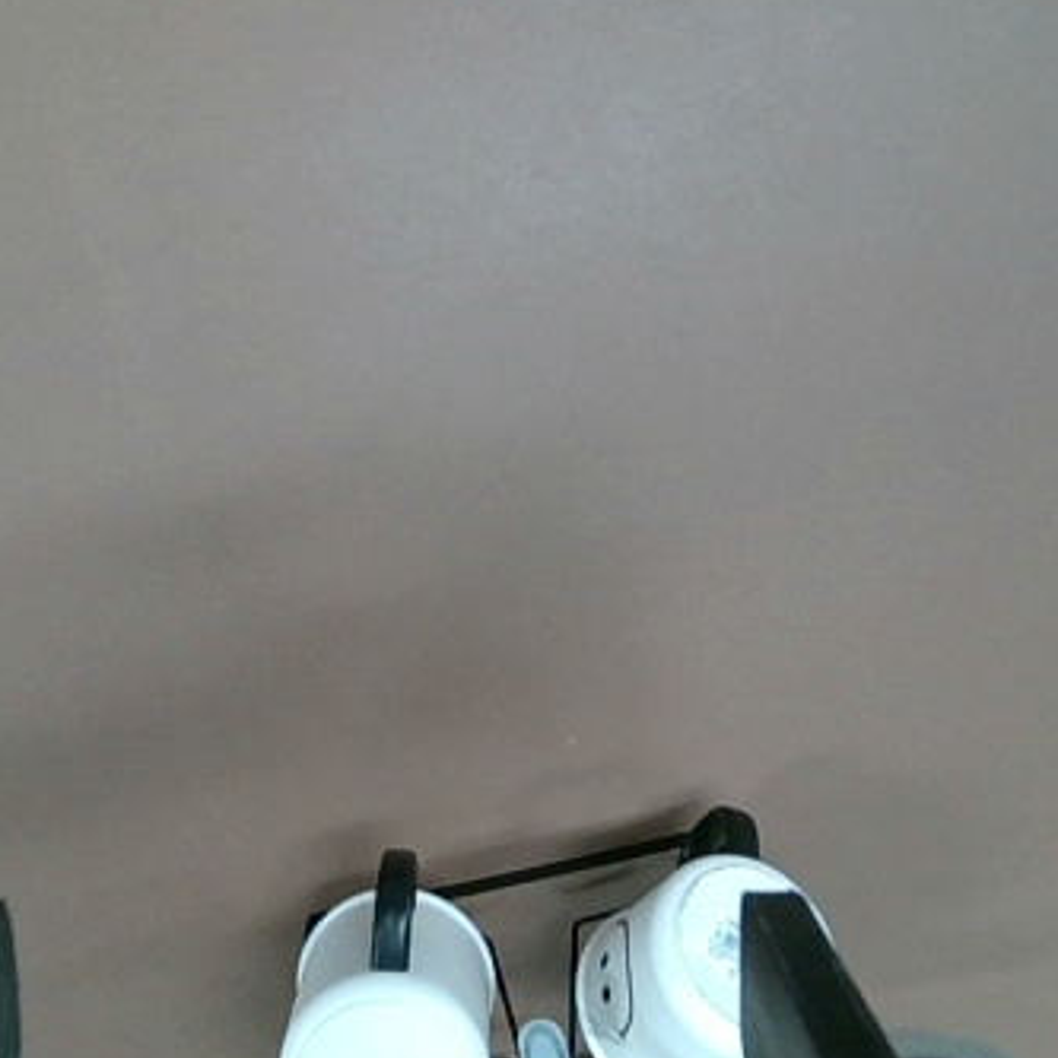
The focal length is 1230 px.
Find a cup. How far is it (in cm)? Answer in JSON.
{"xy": [386, 1037], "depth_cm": 50.3}
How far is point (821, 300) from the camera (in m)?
0.604
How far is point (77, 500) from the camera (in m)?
0.613
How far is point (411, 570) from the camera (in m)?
0.622
